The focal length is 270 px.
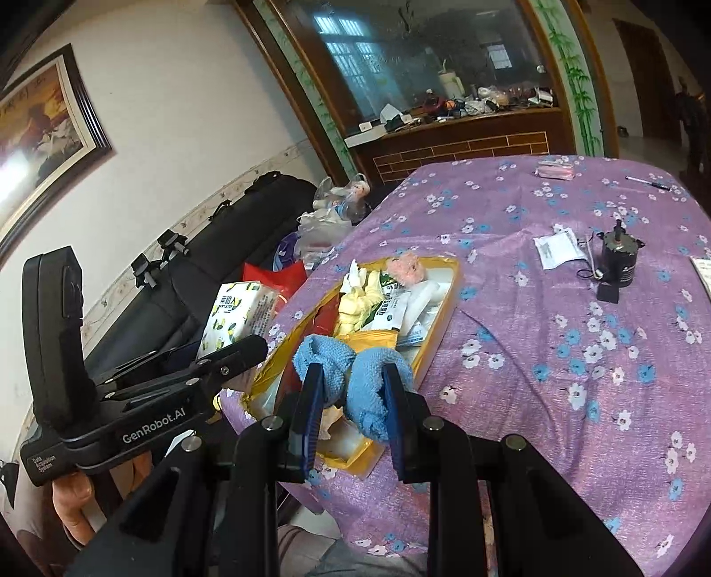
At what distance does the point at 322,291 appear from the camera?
1.621 ft

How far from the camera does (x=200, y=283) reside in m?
1.08

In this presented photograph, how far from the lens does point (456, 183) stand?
25.00 inches

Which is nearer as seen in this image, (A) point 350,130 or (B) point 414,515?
(B) point 414,515

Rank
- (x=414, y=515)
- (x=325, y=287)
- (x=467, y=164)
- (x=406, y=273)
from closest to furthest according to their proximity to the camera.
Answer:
(x=414, y=515) < (x=406, y=273) < (x=325, y=287) < (x=467, y=164)

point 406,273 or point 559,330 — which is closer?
point 559,330

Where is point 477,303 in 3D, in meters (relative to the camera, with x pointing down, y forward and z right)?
(0.002, 0.331, 0.162)

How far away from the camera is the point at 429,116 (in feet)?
3.71

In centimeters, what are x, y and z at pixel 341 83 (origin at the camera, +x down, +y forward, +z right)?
(-134.8, 130.1, -7.0)

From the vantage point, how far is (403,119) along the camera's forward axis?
1178mm

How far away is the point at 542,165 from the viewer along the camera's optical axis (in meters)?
0.49

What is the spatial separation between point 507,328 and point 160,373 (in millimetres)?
345

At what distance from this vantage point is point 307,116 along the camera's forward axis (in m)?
1.45

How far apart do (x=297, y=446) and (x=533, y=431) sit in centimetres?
22.4

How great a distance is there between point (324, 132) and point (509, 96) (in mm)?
1174

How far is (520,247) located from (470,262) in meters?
0.09

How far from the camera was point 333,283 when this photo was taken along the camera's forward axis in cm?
50.0
